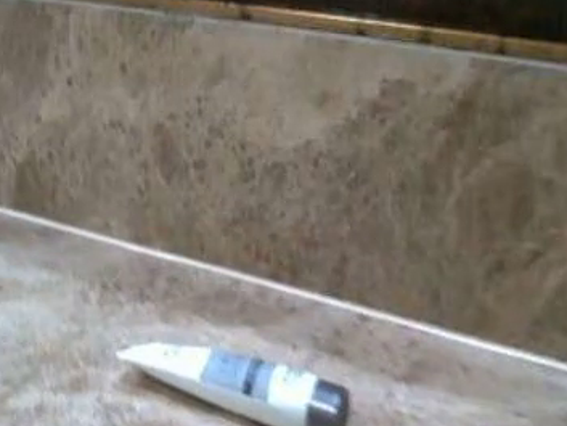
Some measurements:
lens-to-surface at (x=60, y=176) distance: 40.0 centimeters.
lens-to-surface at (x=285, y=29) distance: 30.7 centimeters.
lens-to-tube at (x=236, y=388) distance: 24.1 centimeters.
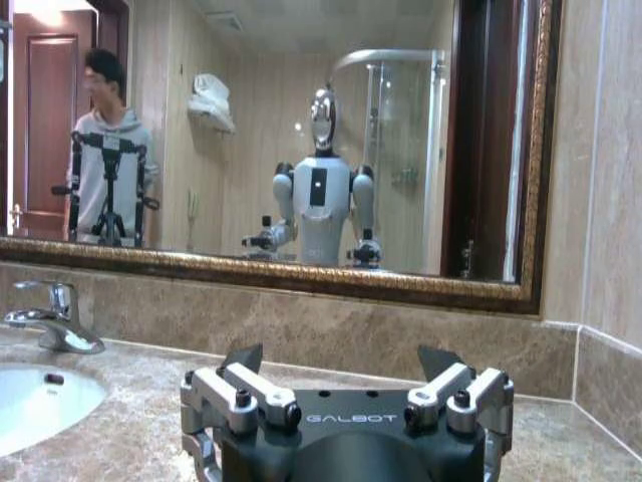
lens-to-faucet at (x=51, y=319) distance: 69.0 centimeters.
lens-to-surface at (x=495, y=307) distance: 69.2 centimeters.
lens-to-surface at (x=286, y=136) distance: 321.6 centimeters.
